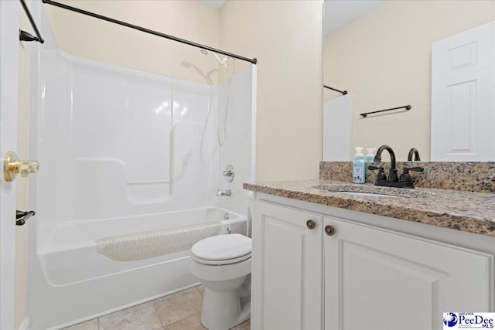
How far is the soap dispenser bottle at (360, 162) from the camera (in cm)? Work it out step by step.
Opposite edges: (359, 146), (359, 183)
Physical span ≈ 19.5 cm
Span in pixels = 183 - 146 = 37 px
Focal length ≈ 230 px
Depth = focal length × physical span / span in pixels = 230 × 19.5 / 37 = 121.2 cm
